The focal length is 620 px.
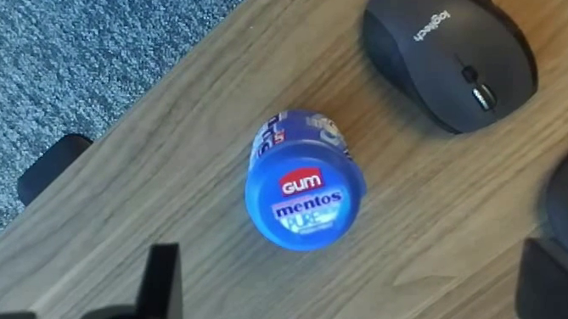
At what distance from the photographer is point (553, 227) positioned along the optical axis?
1.279 feet

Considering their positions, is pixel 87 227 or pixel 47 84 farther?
pixel 47 84

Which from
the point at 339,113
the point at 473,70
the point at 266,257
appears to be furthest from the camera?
the point at 266,257

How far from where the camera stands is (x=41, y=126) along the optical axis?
3.764 ft

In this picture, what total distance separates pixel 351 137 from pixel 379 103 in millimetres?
26

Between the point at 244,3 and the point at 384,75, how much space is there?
3.58 inches

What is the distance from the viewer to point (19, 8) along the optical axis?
42.84 inches

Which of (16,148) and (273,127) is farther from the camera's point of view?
(16,148)

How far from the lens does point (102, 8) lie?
3.574ft

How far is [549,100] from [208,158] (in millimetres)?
205

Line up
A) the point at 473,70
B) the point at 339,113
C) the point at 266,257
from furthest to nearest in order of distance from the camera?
the point at 266,257, the point at 339,113, the point at 473,70

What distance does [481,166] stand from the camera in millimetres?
390

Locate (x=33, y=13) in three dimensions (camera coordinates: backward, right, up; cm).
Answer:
(-109.1, -44.3, 25.7)

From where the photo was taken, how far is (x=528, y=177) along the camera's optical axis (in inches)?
15.40

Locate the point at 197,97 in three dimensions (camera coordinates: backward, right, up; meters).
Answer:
(-0.382, -0.053, 0.038)

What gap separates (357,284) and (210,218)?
10.7cm

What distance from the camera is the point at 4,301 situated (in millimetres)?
420

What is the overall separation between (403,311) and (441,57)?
0.575 feet

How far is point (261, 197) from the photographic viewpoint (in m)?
0.30

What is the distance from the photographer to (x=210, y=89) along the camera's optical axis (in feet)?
1.25

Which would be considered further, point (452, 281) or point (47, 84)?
point (47, 84)

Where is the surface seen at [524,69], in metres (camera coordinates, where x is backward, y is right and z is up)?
(-0.347, 0.127, 0.048)
